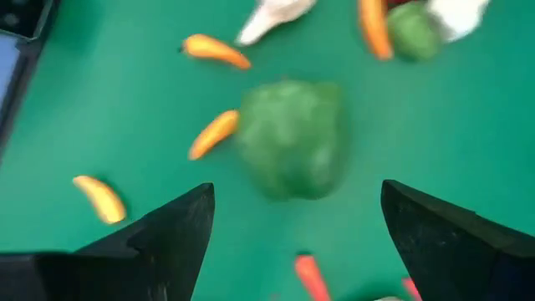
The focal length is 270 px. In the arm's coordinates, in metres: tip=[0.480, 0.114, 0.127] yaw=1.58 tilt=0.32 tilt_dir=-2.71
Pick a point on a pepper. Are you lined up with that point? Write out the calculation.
Pepper: pixel (292, 134)
Spot straight below the gripper: (296, 171)
Error right in the picture ≈ -0.003 m
Error up in the picture ≈ 0.024 m
Picture right, in the arm's axes = (cos(yaw), sin(yaw)) = (cos(1.58), sin(1.58)) = (-0.009, 1.000)
Picture up, in the arm's axes = (-sin(yaw), cos(yaw)) = (-1.000, -0.009)
Move = error right × picture right + error up × picture up = -0.003 × (-0.009, 1.000) + 0.024 × (-1.000, -0.009) = (-0.024, -0.003) m
Goal = tip + move = (0.480, 0.114) + (-0.024, -0.003) = (0.456, 0.111) m
Length of the move = √((-0.024)² + (-0.003)²) = 0.024 m
Lined up (within 0.02 m)? 0.024 ≥ 0.02, so no
